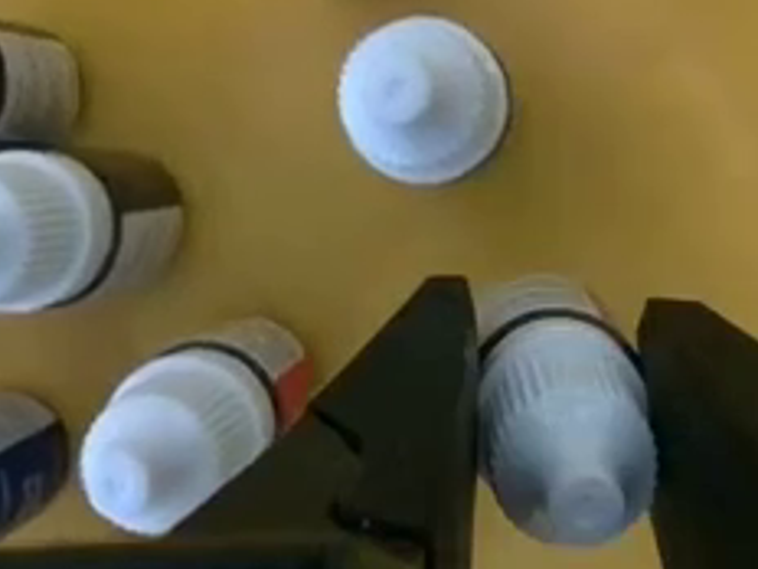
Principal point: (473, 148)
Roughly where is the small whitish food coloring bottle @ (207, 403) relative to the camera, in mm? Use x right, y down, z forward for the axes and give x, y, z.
(-27, 26, 109)
